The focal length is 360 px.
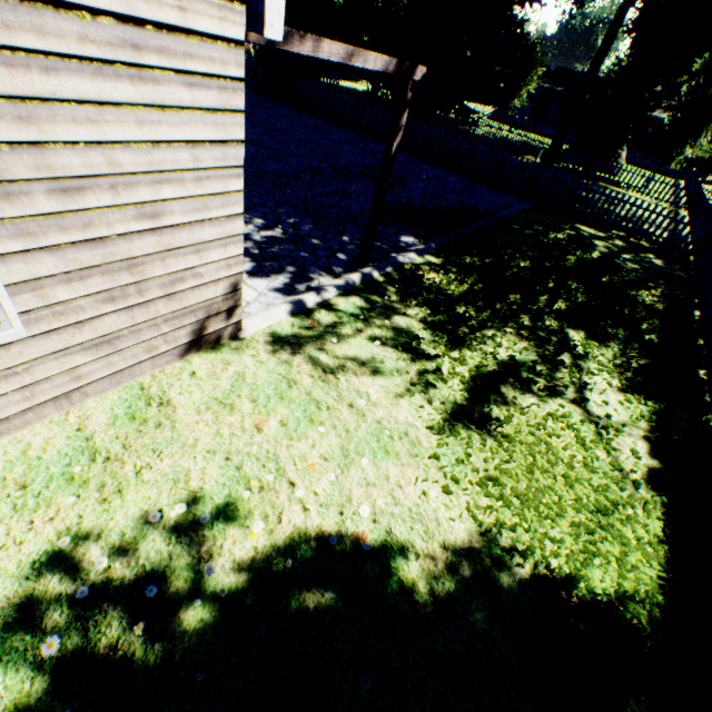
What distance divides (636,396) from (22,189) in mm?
7739

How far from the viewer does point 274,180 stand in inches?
388

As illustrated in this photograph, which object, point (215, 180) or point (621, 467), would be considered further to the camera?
point (621, 467)

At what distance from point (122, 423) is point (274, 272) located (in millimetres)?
3574

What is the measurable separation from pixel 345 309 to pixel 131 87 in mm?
3779

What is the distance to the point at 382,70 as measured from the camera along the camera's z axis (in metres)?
4.63

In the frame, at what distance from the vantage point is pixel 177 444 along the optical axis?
11.3ft

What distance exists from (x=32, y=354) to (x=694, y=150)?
1431 inches

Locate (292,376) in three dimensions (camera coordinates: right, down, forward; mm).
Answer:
(-800, 257, 4453)

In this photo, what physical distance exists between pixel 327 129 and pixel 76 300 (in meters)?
17.6

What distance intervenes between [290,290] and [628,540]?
5.38 metres

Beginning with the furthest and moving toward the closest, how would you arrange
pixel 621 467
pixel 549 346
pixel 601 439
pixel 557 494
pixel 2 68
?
pixel 549 346
pixel 601 439
pixel 621 467
pixel 557 494
pixel 2 68

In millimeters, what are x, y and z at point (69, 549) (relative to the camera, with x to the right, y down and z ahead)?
(-2134, 1438, 2652)

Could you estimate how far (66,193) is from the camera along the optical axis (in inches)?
100.0

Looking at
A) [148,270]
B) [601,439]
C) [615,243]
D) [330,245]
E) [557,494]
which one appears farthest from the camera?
[615,243]

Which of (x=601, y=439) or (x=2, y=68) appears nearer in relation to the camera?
(x=2, y=68)

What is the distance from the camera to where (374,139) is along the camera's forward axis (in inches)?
699

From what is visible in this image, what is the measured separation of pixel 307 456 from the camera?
3656mm

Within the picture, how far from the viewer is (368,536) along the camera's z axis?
318cm

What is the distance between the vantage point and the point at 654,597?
3.26 meters

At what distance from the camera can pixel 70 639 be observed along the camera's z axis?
2299 millimetres

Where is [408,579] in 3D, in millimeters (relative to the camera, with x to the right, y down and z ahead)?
(444, 1876, 2994)

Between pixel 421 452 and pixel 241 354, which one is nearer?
pixel 421 452
